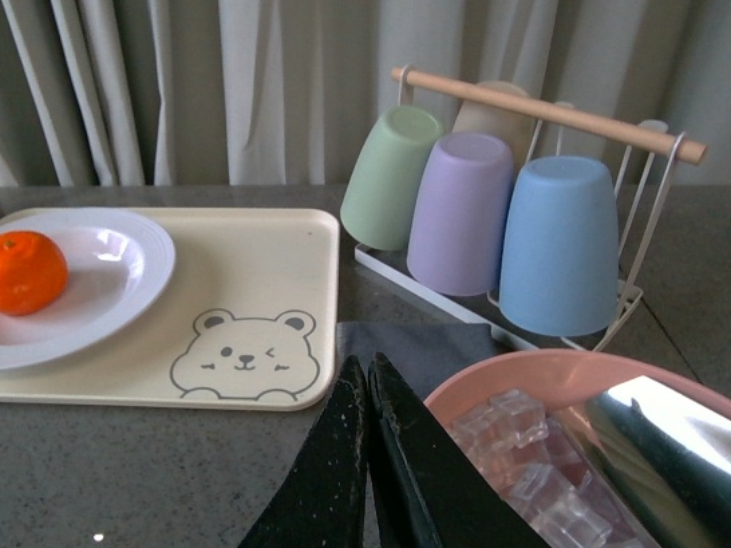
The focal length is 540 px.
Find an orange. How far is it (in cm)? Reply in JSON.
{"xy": [18, 269], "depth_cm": 43.8}
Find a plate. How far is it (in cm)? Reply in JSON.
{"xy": [118, 253], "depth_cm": 51.9}
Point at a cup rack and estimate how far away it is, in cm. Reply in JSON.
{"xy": [651, 137], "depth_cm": 34.3}
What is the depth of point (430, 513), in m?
0.062
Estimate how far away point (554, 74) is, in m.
0.583
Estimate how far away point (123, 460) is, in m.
0.347
